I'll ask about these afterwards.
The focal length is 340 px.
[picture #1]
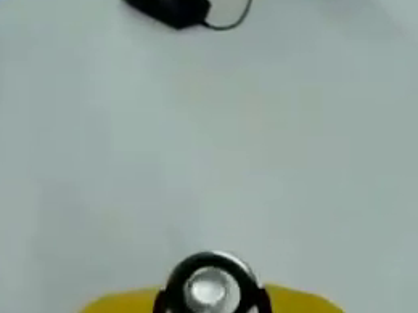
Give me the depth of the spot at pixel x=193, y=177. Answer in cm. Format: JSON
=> {"result_cm": 24.5}
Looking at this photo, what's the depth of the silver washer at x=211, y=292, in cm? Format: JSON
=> {"result_cm": 13.1}
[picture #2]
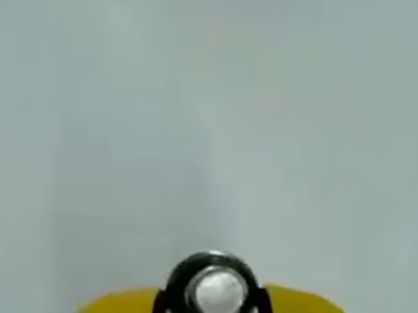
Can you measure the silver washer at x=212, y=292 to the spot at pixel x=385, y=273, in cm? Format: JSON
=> {"result_cm": 11.7}
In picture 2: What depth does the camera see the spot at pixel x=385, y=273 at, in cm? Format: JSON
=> {"result_cm": 17.0}
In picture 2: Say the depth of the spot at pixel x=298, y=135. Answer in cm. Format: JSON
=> {"result_cm": 20.7}
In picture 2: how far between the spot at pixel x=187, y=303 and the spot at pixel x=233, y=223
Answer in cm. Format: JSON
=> {"result_cm": 7.3}
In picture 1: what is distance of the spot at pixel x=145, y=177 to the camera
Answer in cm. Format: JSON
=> {"result_cm": 24.0}
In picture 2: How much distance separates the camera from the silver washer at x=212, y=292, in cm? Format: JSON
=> {"result_cm": 11.3}
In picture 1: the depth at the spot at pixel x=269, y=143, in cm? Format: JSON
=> {"result_cm": 26.8}
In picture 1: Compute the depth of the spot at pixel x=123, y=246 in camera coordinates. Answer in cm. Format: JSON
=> {"result_cm": 21.1}
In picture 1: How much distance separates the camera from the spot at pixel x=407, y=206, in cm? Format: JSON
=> {"result_cm": 24.9}
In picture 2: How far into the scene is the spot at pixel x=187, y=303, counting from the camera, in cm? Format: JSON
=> {"result_cm": 11.3}
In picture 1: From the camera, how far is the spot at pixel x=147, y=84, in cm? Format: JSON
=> {"result_cm": 28.8}
